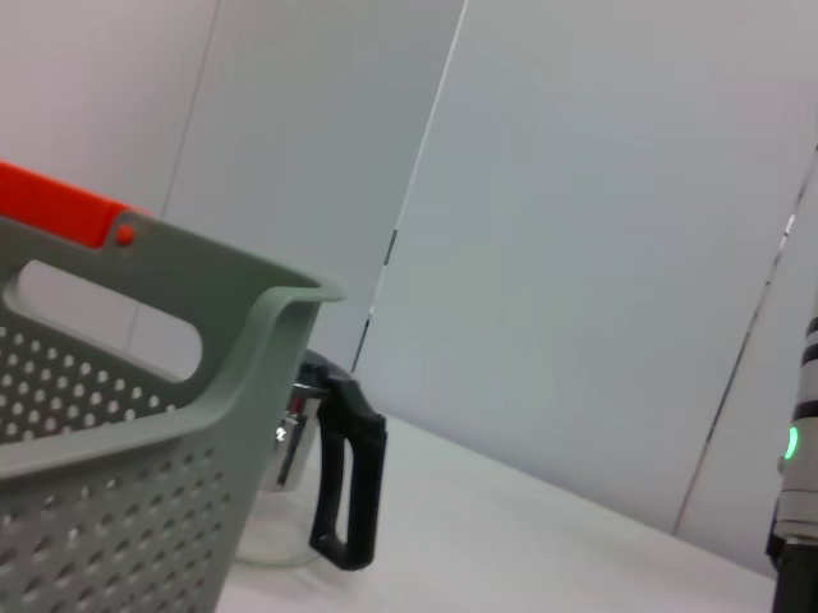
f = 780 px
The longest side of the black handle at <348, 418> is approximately 10.9 centimeters.
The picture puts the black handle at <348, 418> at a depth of 45.7 centimeters.
